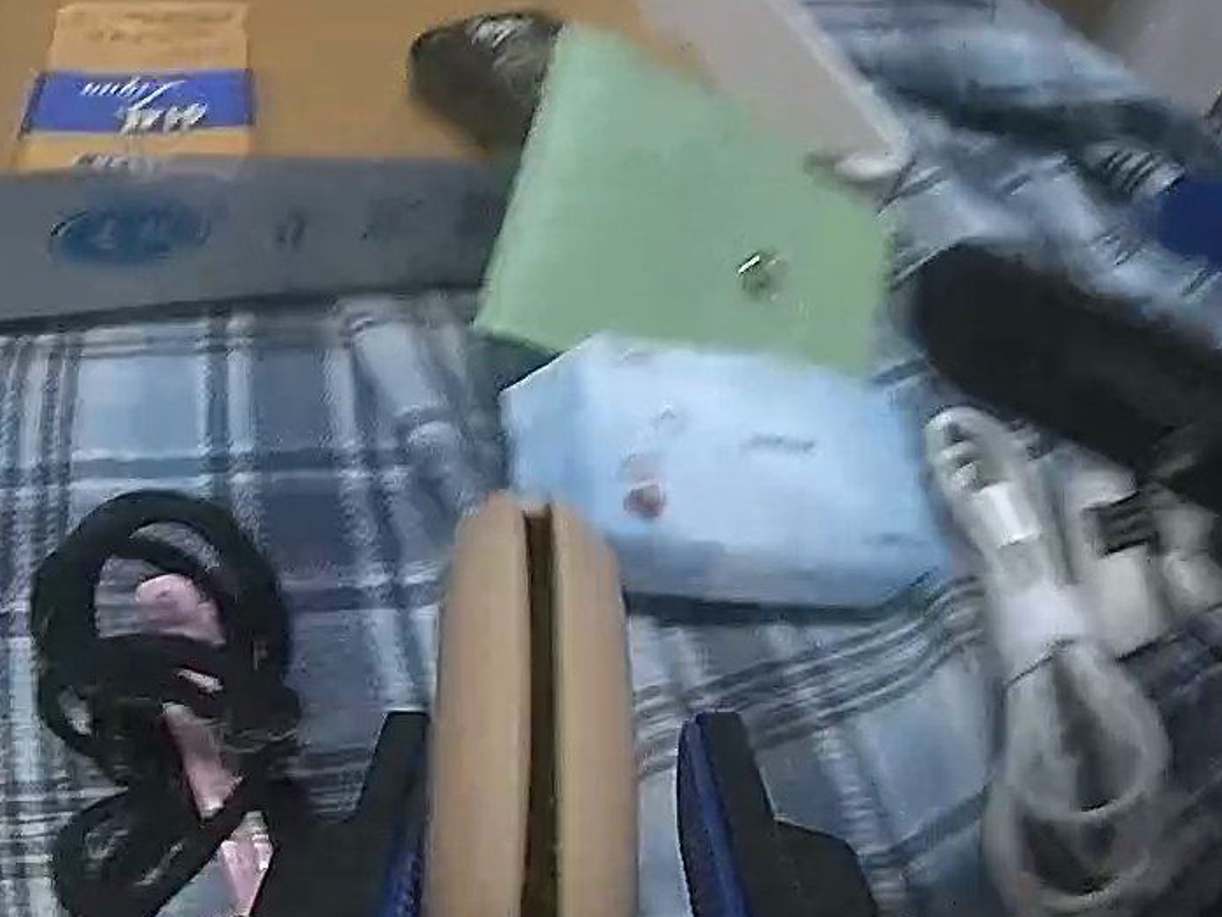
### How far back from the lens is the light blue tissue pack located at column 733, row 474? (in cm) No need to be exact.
Close to 19 cm.

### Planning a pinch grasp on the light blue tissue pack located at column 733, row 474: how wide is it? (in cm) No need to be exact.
That'd be about 5 cm.

